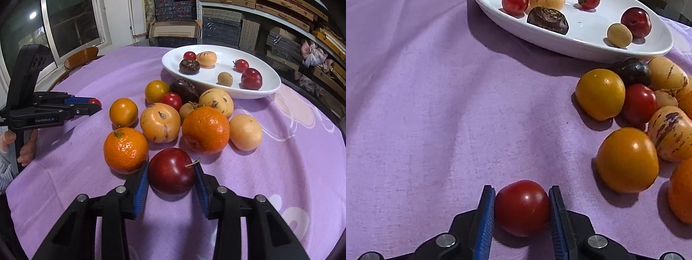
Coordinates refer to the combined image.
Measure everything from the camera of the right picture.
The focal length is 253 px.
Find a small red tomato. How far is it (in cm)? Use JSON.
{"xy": [522, 208], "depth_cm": 11.0}
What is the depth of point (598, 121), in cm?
18.7
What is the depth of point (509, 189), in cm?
11.6
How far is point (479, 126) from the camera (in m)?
0.17
